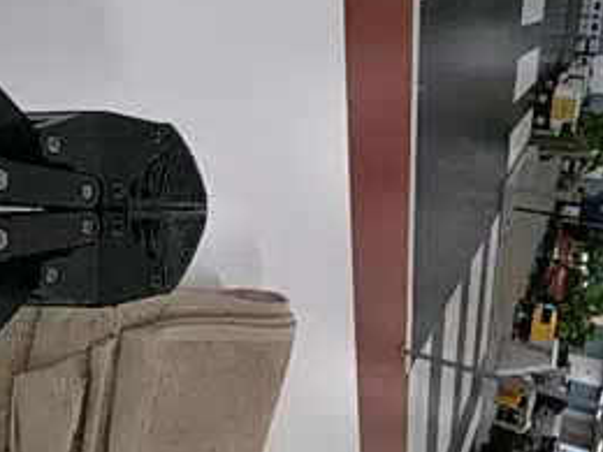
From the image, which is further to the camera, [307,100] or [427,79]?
[427,79]

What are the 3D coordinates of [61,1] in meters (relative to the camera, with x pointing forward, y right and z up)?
(0.258, -0.116, 0.110)

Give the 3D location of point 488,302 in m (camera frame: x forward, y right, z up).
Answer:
(6.476, 2.496, -1.027)

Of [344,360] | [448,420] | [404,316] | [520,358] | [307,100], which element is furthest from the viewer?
[520,358]

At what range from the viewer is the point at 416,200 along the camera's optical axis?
353.1 cm

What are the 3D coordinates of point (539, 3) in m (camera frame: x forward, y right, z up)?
(6.685, 3.401, 3.208)

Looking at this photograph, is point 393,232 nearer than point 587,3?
Yes

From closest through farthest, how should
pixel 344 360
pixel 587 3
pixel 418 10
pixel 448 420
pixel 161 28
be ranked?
pixel 161 28 < pixel 344 360 < pixel 418 10 < pixel 448 420 < pixel 587 3

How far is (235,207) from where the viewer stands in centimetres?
39.6

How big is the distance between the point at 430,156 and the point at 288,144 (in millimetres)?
3332

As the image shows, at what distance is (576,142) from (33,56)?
9.050m

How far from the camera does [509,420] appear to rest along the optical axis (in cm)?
846.7

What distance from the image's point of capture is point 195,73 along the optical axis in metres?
0.338

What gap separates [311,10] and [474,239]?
518.2cm

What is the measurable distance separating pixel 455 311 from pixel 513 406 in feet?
14.998

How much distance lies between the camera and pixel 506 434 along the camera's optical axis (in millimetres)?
8657

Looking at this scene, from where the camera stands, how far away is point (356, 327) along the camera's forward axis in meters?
3.051

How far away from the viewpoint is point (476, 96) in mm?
4477

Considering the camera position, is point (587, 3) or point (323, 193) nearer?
point (323, 193)

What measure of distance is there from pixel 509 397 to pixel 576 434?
3.035 meters

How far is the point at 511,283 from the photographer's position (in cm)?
804.1

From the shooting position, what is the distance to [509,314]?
8.431 meters

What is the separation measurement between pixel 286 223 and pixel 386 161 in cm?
261.0
